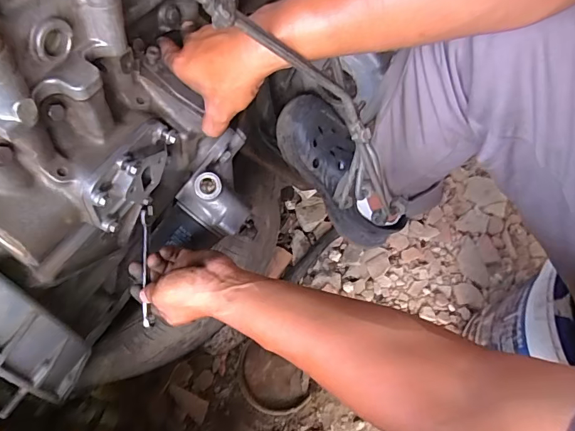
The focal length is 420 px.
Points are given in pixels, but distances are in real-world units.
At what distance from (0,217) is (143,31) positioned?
221 millimetres

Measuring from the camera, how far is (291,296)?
364mm

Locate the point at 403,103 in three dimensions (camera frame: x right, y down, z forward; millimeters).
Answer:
(121, -118, 443)

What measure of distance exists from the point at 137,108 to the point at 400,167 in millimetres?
303

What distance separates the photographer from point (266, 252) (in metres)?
0.708

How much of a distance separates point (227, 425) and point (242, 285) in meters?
0.430

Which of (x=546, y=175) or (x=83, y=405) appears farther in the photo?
(x=83, y=405)

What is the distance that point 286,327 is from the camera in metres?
0.346

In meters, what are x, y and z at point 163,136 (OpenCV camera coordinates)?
(-0.128, -0.081, 0.423)

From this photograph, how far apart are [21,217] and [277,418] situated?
0.537 m

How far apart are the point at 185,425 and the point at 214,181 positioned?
45.4 centimetres

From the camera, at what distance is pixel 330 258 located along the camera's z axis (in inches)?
32.74

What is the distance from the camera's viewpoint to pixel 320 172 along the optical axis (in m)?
0.639

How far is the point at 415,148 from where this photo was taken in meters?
0.459

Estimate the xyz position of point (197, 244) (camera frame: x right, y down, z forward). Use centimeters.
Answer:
(-11.5, 3.7, 52.0)

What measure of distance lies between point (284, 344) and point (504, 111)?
10.06 inches

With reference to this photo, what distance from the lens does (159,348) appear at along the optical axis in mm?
608

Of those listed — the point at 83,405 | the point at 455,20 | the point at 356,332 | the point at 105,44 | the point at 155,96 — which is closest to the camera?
the point at 455,20

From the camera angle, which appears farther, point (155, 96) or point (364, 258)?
point (364, 258)

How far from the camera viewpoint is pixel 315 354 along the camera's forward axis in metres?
0.327

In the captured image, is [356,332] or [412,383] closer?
[412,383]

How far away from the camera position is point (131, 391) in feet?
2.308

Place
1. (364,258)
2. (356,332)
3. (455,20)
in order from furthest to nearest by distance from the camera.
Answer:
(364,258)
(356,332)
(455,20)
